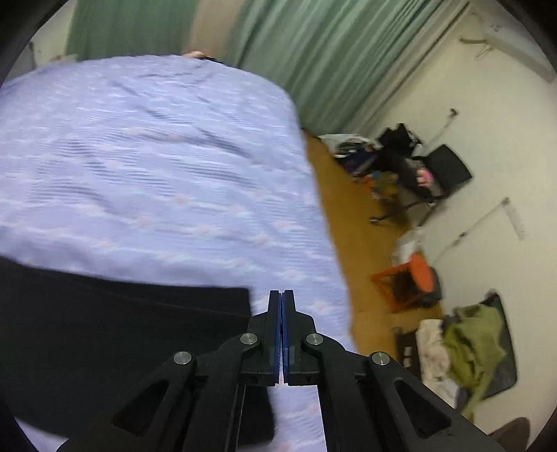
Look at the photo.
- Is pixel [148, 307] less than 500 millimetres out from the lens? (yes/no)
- Yes.
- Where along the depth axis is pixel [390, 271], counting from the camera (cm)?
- Around 110.2 centimetres.
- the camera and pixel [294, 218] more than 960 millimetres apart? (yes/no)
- No.
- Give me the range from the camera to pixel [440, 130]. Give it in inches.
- Somewhere near 52.3 inches.
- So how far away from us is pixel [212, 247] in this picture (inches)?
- Maybe 11.0 inches.
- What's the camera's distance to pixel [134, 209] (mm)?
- Close to 246 millimetres.
